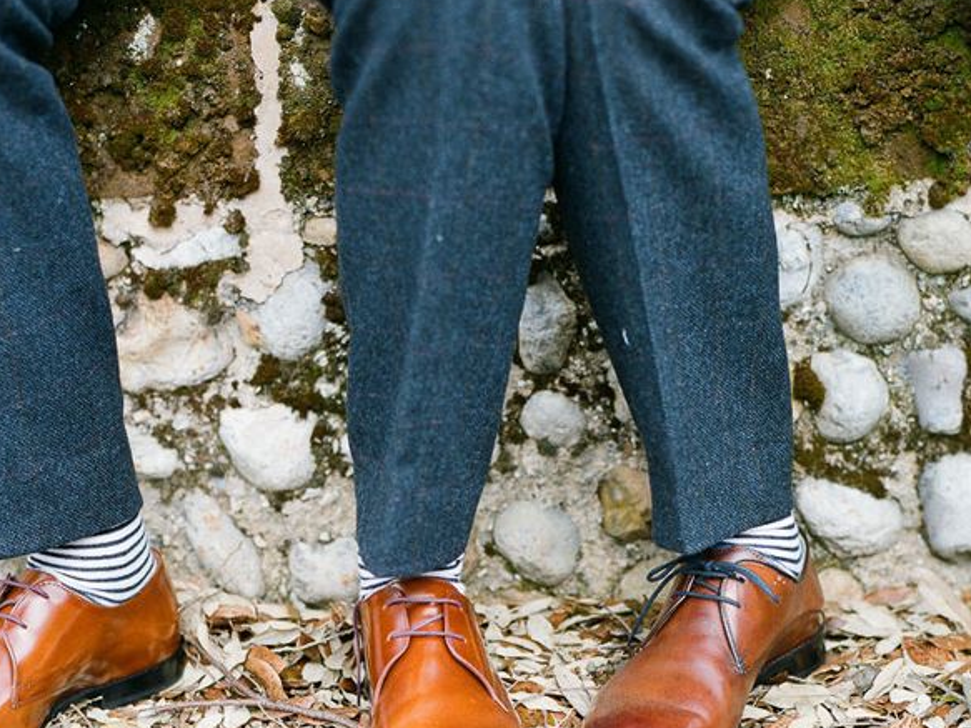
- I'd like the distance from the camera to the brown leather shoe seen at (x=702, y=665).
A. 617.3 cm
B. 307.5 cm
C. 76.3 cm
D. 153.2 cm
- D
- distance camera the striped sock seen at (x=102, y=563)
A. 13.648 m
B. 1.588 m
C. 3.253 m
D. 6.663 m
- B
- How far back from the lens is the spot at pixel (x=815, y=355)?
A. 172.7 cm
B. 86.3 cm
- A
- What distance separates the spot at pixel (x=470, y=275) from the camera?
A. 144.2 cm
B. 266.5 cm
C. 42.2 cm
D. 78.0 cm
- A
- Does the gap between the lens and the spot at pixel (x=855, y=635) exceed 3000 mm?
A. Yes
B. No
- B
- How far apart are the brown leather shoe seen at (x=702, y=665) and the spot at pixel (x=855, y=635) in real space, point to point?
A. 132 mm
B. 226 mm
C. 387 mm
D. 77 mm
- B
